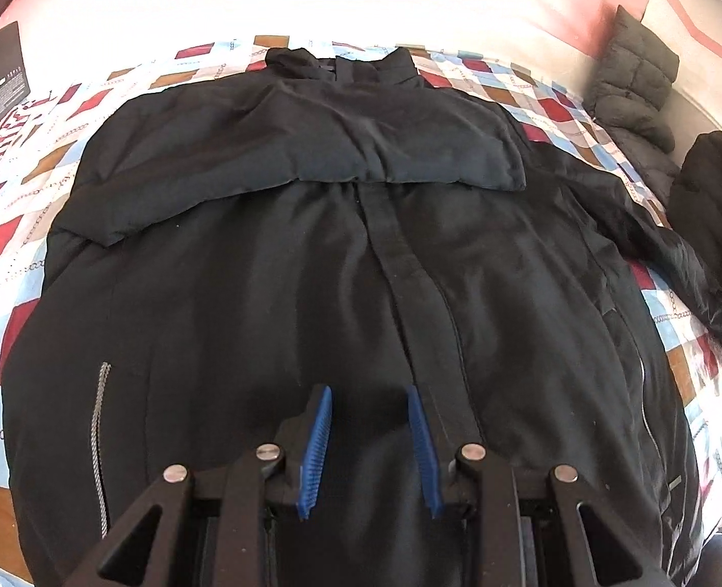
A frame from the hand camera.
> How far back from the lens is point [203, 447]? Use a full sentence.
The scene depth at point [203, 447] is 102 millimetres.
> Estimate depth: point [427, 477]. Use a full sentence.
The camera sees point [427, 477] at a depth of 74 millimetres.
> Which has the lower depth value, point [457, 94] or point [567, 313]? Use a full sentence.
Measured from the camera, the closer of point [457, 94] and point [567, 313] is point [567, 313].
